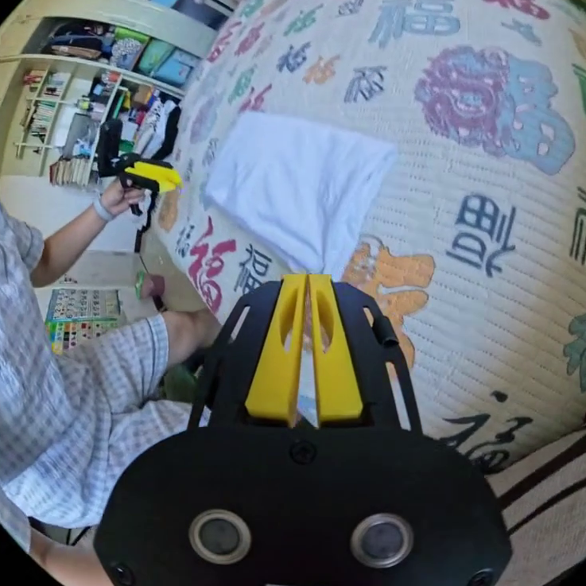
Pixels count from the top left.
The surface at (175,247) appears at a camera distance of 540 mm.
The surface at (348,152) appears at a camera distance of 199 mm.
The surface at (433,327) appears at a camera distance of 178 mm.
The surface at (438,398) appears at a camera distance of 173 mm.
